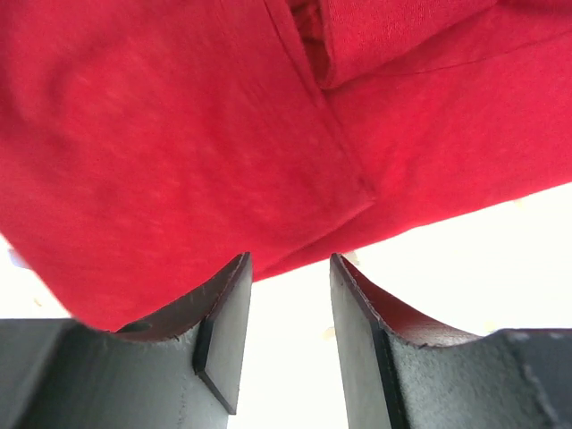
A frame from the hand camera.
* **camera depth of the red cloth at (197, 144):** 19 centimeters
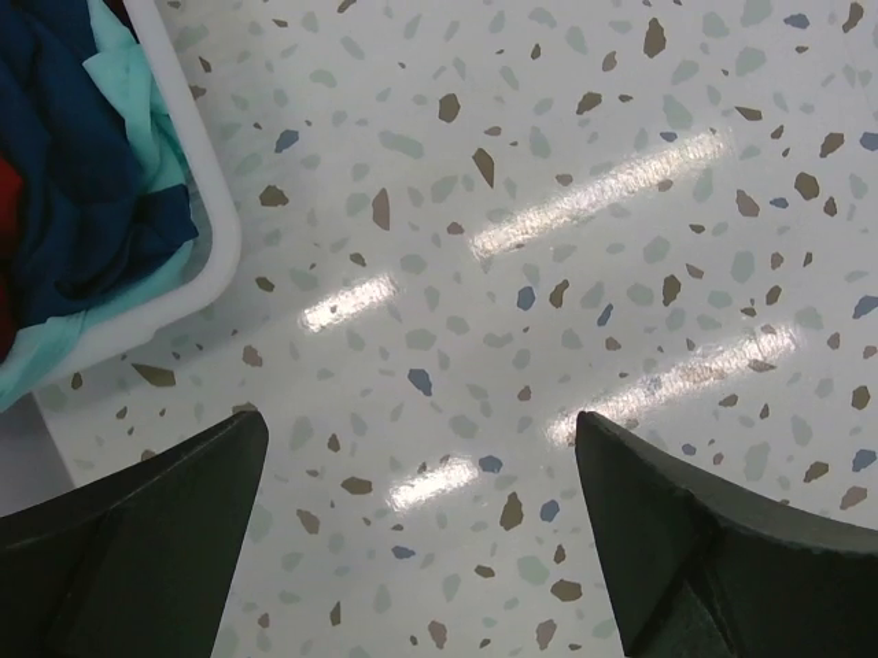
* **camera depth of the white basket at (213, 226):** 25 centimeters
